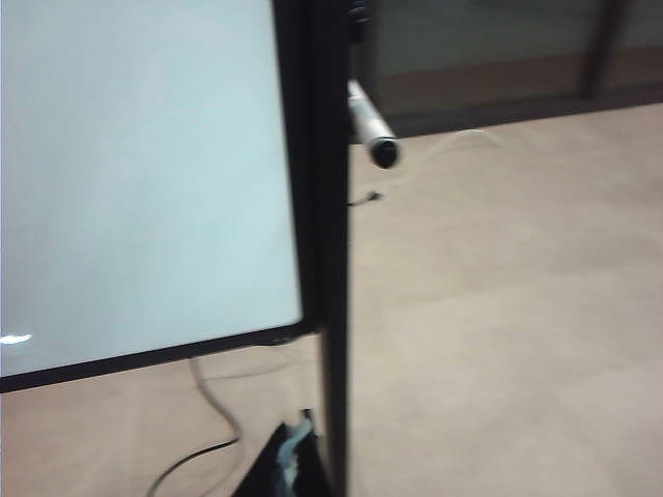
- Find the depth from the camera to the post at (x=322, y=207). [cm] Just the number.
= 29.7
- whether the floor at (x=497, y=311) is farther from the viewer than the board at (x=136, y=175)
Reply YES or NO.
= YES.
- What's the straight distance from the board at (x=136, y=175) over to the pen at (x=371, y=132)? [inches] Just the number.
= 5.3
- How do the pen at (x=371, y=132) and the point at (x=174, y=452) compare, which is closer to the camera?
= pen at (x=371, y=132)
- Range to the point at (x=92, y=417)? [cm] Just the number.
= 107.6
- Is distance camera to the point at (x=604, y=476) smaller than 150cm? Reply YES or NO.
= YES.
